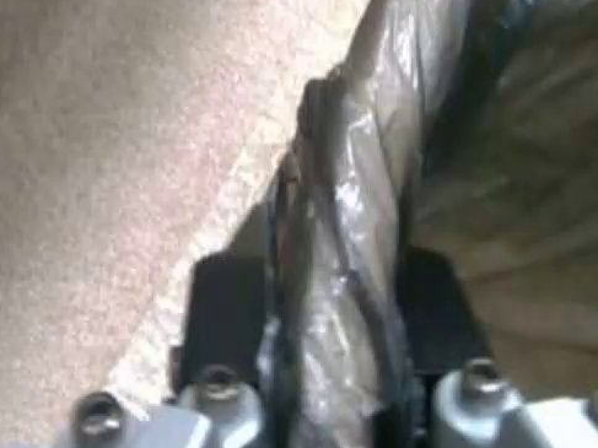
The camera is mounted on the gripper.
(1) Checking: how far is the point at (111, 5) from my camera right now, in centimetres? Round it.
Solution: The distance from the camera to the point at (111, 5) is 36 cm.
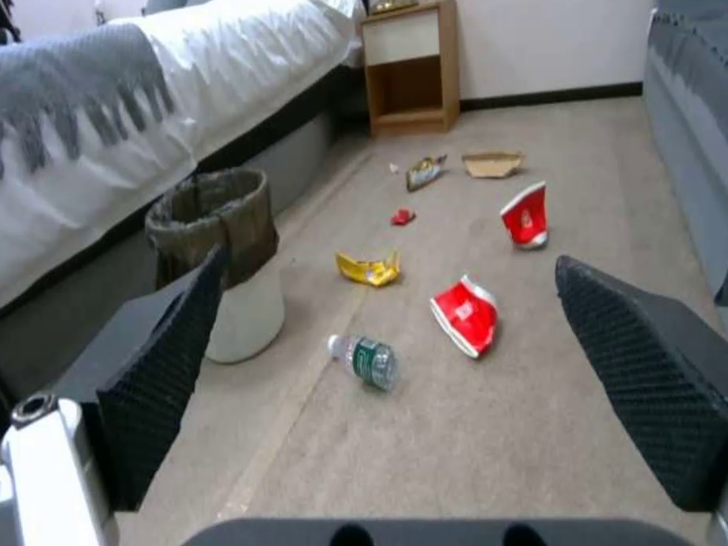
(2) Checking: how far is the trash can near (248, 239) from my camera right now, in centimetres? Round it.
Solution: The distance from the camera to the trash can near (248, 239) is 75 cm.
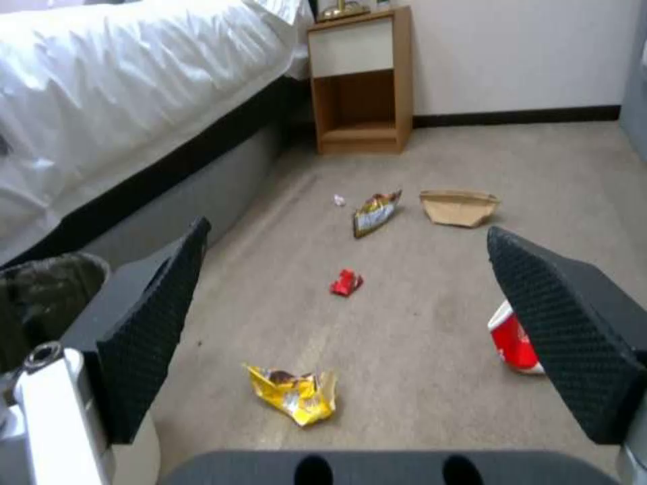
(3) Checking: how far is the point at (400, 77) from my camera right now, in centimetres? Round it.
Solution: The distance from the camera to the point at (400, 77) is 136 cm.
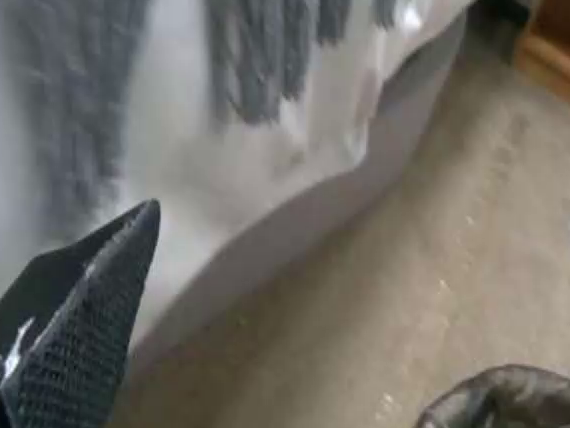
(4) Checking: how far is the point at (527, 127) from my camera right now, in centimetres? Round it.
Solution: The distance from the camera to the point at (527, 127) is 111 cm.
